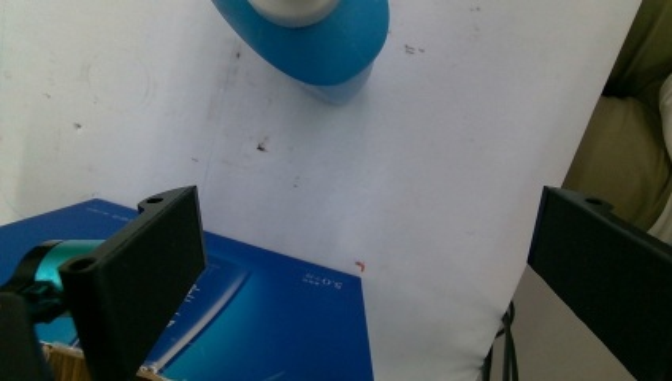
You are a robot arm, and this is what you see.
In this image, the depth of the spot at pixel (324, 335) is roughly 217 mm.
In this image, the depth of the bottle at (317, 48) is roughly 113 mm.
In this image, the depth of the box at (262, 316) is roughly 217 mm.
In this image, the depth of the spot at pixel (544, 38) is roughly 271 mm.
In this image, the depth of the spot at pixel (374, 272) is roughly 312 mm.
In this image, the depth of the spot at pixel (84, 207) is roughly 275 mm.
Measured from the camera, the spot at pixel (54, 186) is 297 mm away.
